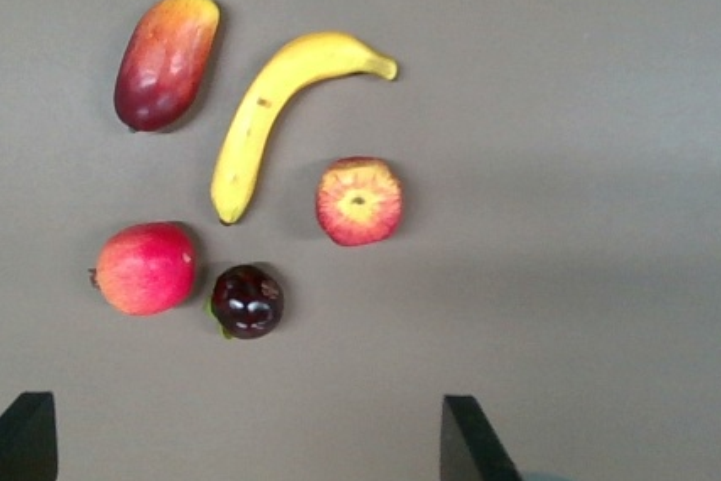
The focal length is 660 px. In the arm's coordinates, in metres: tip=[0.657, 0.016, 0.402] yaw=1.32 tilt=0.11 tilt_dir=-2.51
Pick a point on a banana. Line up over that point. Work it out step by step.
Banana: pixel (314, 56)
Where the gripper would land: (318, 245)
Error right in the image ≈ 0.002 m
Error up in the image ≈ 0.154 m
Image right, in the arm's axes = (cos(yaw), sin(yaw)) = (cos(1.32), sin(1.32)) = (0.248, 0.969)
Image up, in the arm's axes = (-sin(yaw), cos(yaw)) = (-0.969, 0.248)
Move = error right × image right + error up × image up = 0.002 × (0.248, 0.969) + 0.154 × (-0.969, 0.248) = (-0.149, 0.040) m
Target = tip + move = (0.657, 0.016) + (-0.149, 0.040) = (0.508, 0.056) m
Length of the move = √((-0.149)² + 0.040²) = 0.154 m
Lined up to begin with (within 0.02 m)? 0.154 ≥ 0.02, so no
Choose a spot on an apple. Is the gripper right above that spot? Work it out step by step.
Apple: pixel (360, 194)
Where the gripper would land: (318, 245)
Error right in the image ≈ 0.035 m
Error up in the image ≈ 0.045 m
Image right, in the arm's axes = (cos(yaw), sin(yaw)) = (cos(1.32), sin(1.32)) = (0.248, 0.969)
Image up, in the arm's axes = (-sin(yaw), cos(yaw)) = (-0.969, 0.248)
Move = error right × image right + error up × image up = 0.035 × (0.248, 0.969) + 0.045 × (-0.969, 0.248) = (-0.035, 0.045) m
Target = tip + move = (0.657, 0.016) + (-0.035, 0.045) = (0.622, 0.061) m
Length of the move = √((-0.035)² + 0.045²) = 0.057 m
Lined up (within 0.02 m)? 0.057 ≥ 0.02, so no
